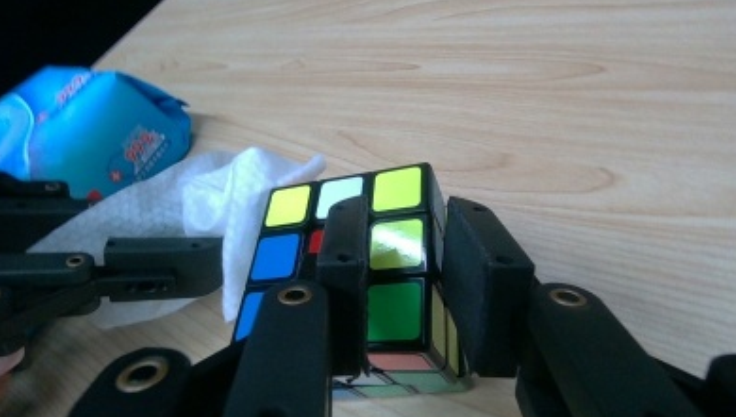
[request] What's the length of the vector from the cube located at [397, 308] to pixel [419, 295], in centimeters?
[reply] About 0.5 centimeters.
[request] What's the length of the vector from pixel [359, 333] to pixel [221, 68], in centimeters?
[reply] About 32.3 centimeters.
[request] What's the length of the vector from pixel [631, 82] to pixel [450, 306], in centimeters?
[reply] About 15.7 centimeters.
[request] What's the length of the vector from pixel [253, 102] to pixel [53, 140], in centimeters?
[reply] About 12.0 centimeters.
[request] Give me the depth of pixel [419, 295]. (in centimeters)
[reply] Maybe 8.5 centimeters.
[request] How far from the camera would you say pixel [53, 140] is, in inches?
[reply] About 8.7 inches.
